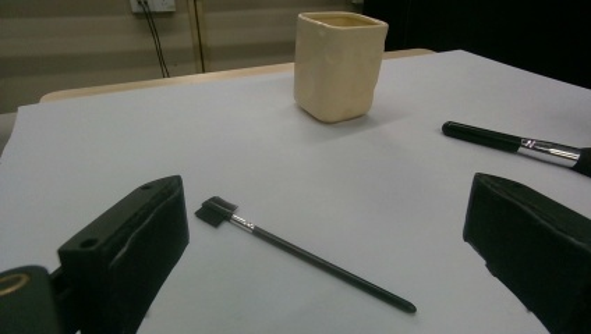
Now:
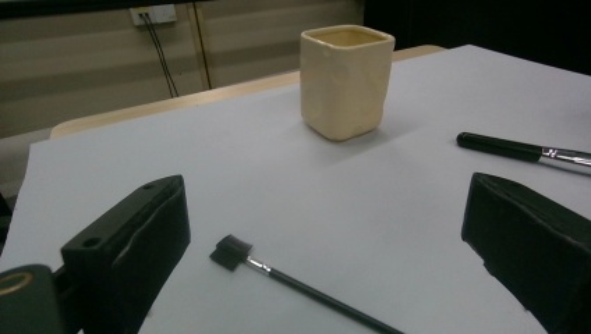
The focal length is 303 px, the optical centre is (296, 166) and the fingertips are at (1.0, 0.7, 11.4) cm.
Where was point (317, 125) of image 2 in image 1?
[308, 107]
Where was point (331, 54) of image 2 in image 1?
[326, 34]
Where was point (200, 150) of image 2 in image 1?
[191, 124]
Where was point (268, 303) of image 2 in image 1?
[250, 257]
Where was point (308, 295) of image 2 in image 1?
[291, 252]
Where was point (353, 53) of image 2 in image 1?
[347, 34]
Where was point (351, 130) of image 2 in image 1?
[342, 112]
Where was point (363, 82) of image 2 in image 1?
[355, 64]
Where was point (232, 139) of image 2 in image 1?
[224, 115]
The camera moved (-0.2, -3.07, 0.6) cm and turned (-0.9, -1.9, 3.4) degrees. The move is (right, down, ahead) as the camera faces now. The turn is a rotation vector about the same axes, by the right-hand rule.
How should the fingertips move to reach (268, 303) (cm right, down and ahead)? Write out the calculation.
Match in image 1: (250, 257)
Lens distortion: small
Corrected for the turn = (250, 257) rotated by (0.9, 1.9, -3.4) degrees = (266, 254)
Parallax in y = 254 - 303 = -49 px
Pixels from centre = 254 - 166 = 88 px
Depth = (focal length · move down - pixels from centre · move ahead) / parallax = (303 · (-3.07) - 88 · 0.6) / (-49) = (-930.21 - 52.8) / (-49) = -983.01 / (-49) = 20.1 cm
Right of the camera = (x - centre x) · depth / focal length = (268 - 296) · 20.1 / 303 = -1.9 cm
Down from the camera = (y - centre y) · depth / focal length = (303 - 166) · 20.1 / 303 = 9.1 cm
Offset = (right, down, depth) - fingertips = (-1.9, 9.1, 20.1) - (1.0, 0.7, 11.4) = (-2.9, 8.4, 8.7) cm
If I closed now, would that point be between the fingertips? no
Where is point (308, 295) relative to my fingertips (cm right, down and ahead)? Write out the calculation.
Match in image 1: (291, 252)
Lens distortion: small
Corrected for the turn = (291, 252) rotated by (0.9, 1.9, -3.4) degrees = (306, 247)
Parallax in y = 247 - 295 = -48 px
Pixels from centre = 247 - 166 = 81 px
Depth = (focal length · move down - pixels from centre · move ahead) / parallax = (303 · (-3.07) - 81 · 0.6) / (-48) = (-930.21 - 48.6) / (-48) = -978.81 / (-48) = 20.4 cm
Right of the camera = (x - centre x) · depth / focal length = (308 - 296) · 20.4 / 303 = 0.8 cm
Down from the camera = (y - centre y) · depth / focal length = (295 - 166) · 20.4 / 303 = 8.7 cm
Offset = (right, down, depth) - fingertips = (0.8, 8.7, 20.4) - (1.0, 0.7, 11.4) = (-0.2, 8.0, 9.0) cm
If I closed now, would that point be between the fingertips? no
